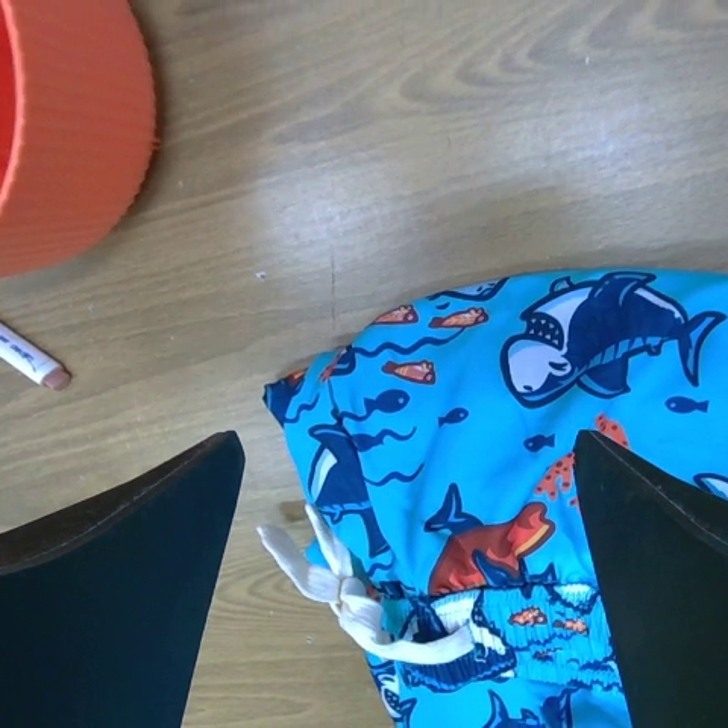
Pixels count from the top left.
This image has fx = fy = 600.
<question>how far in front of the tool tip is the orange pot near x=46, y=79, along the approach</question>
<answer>I'd say 3.8 in.</answer>
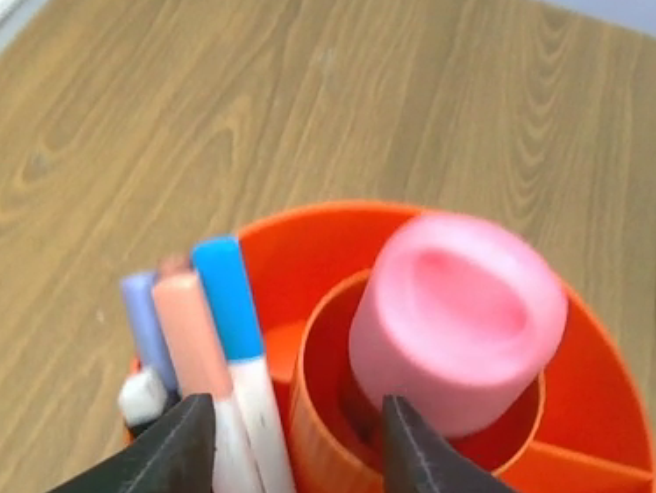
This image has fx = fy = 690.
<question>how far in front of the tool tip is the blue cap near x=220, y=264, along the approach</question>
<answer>I'd say 1.5 in.</answer>
